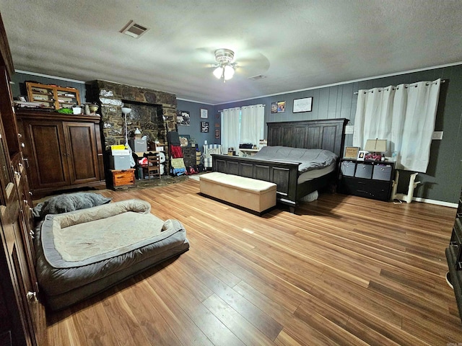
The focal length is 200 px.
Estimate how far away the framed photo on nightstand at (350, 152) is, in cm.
427.0
